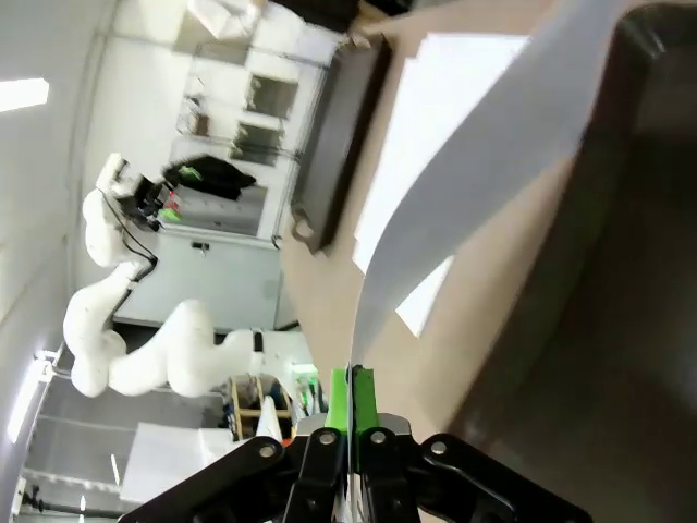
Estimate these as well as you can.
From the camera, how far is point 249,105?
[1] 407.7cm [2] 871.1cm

[1]

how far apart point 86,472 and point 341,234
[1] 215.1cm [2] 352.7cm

[2]

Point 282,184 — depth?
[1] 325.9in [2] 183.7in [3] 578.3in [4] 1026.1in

[2]

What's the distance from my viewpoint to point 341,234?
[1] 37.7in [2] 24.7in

[2]

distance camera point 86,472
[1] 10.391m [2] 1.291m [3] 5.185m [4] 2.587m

[4]

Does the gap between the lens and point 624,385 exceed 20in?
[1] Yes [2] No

[2]

